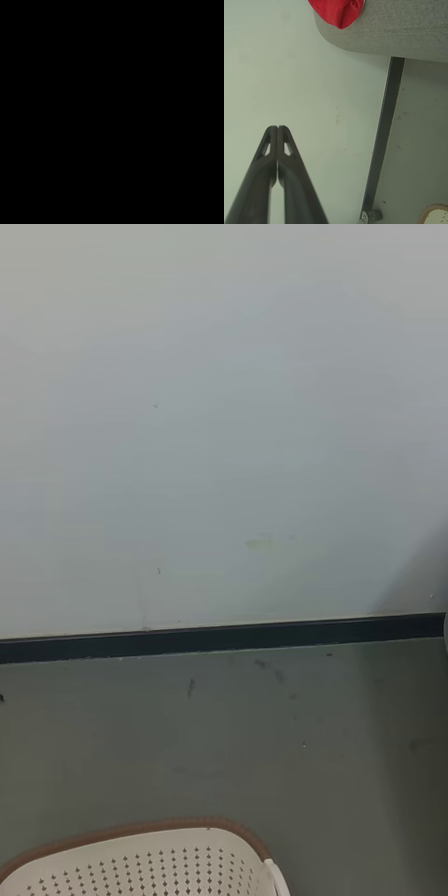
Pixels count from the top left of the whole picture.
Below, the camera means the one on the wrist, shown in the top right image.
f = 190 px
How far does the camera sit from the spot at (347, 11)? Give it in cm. 24.5 cm
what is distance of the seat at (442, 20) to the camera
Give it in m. 0.176 m
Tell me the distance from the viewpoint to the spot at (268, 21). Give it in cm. 47.1 cm
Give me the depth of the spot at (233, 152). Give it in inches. 21.8 in
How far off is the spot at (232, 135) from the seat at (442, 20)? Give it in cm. 55.5 cm
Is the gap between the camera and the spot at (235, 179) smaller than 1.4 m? yes
